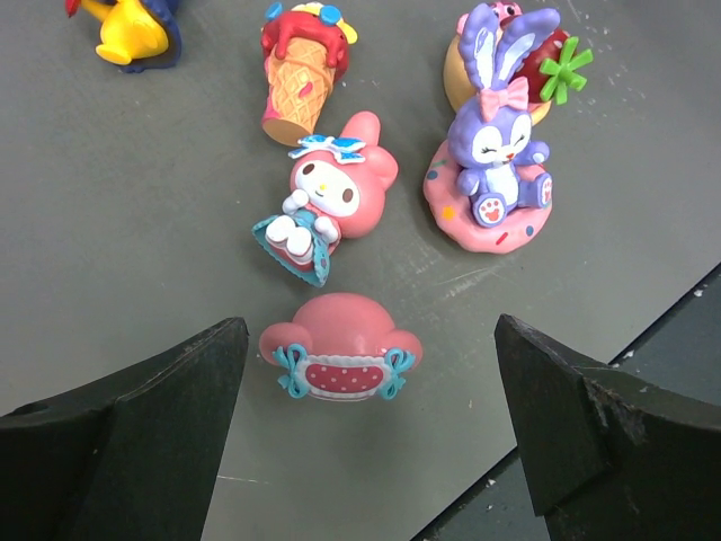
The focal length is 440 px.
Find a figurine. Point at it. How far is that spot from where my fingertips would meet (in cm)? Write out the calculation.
Where the fingertips would meet: pixel (369, 328), depth ≈ 14.9 cm
Figurine: pixel (341, 349), depth ≈ 14.7 cm
Ahead = object depth − fingertip depth = 14.7 − 14.9 = -0.2 cm
Right of the fingertips ≈ -0.9 cm
Down from the fingertips ≈ 0.7 cm
Distance = √(ahead² + right² + down²) = √((-0.2)² + (-0.9)² + 0.7²) = 1.2 cm
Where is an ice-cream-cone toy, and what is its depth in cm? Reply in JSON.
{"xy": [306, 40], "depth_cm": 18.8}
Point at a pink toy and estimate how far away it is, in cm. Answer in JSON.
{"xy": [519, 228], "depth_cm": 20.1}
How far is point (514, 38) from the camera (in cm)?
16.4
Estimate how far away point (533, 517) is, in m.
0.193
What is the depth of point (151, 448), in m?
0.087
